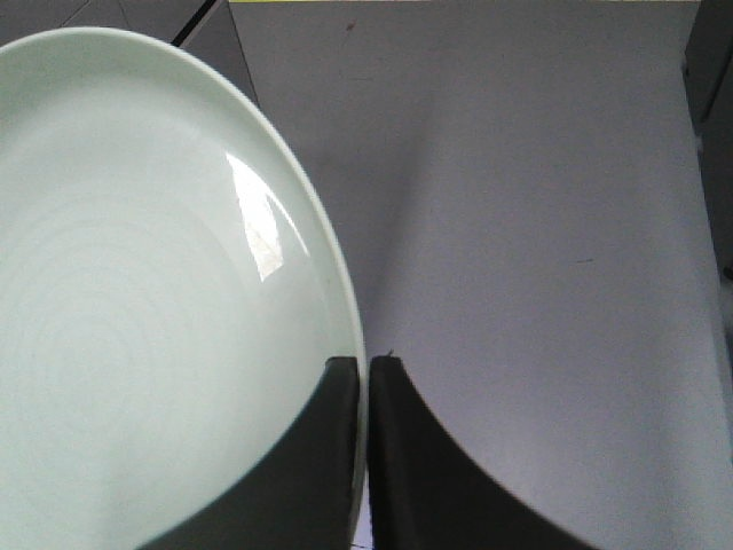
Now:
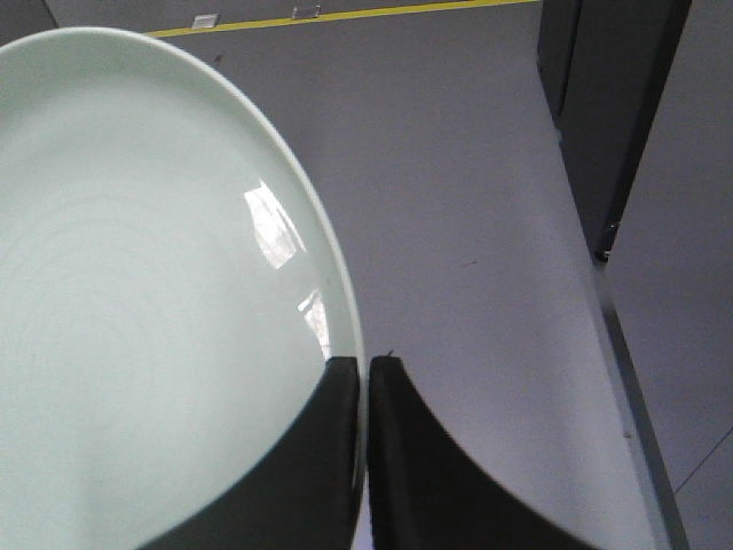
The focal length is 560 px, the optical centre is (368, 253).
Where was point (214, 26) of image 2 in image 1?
out of view
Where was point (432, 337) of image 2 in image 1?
[527, 328]
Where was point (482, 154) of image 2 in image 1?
[609, 146]
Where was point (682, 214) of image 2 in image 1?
out of view
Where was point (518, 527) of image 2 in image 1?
on the gripper
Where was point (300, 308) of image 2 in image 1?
moved
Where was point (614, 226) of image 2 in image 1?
out of view
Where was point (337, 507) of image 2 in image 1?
on the gripper
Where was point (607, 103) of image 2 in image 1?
out of view
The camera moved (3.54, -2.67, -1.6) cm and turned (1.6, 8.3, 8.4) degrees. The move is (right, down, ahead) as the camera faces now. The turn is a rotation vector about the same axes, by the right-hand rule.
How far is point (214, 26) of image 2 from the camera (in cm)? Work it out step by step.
In image 1: out of view, so can't triangulate
Estimated depth ≈ 262.0 cm
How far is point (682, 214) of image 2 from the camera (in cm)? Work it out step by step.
In image 1: out of view, so can't triangulate
Estimated depth ≈ 83.5 cm
